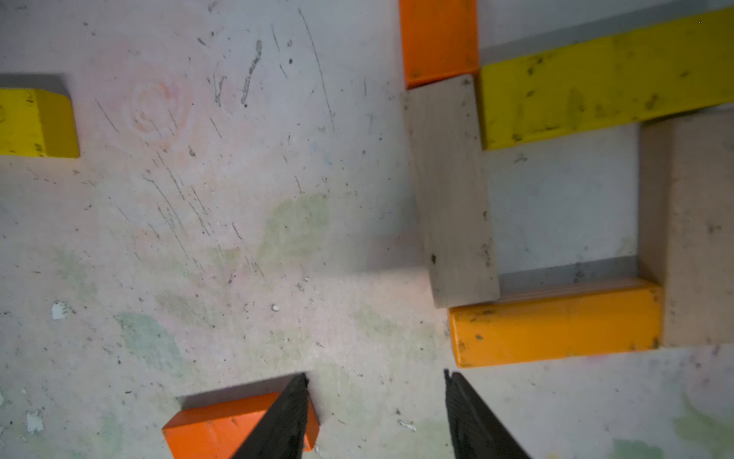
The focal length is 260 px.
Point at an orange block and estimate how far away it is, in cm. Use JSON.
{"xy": [437, 23], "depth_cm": 9.9}
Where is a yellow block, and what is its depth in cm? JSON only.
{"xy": [658, 70], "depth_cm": 9.4}
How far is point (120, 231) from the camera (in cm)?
15.0
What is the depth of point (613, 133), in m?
0.111
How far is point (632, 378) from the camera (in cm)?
12.9
